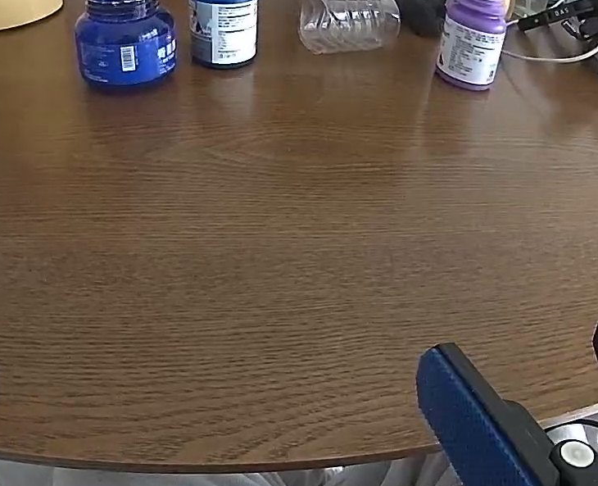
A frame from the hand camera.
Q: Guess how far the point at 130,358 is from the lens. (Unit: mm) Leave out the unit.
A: 225
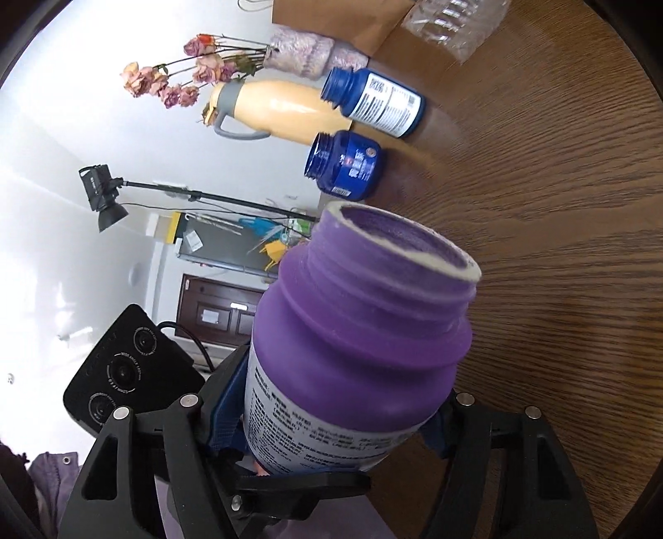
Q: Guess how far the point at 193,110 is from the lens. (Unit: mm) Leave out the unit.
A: 786
